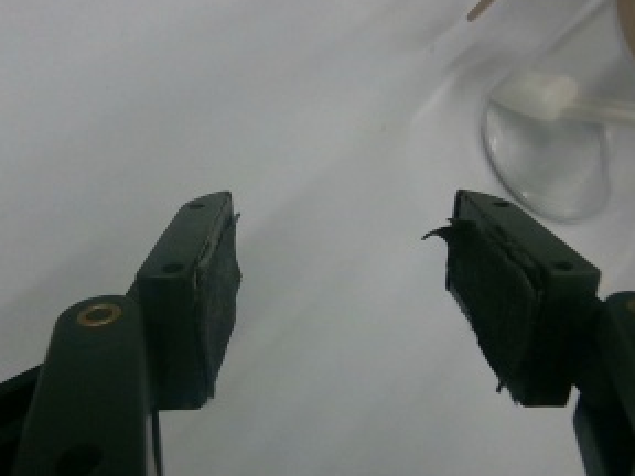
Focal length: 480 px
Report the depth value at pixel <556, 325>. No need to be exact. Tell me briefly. It's 8 cm away.
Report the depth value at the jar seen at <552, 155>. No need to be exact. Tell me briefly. It's 22 cm away.
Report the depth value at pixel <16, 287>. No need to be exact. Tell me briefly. It's 15 cm away.
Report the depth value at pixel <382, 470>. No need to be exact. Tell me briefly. It's 17 cm away.
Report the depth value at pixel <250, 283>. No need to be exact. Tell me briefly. It's 17 cm away.
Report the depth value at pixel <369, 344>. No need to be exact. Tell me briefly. It's 18 cm away.
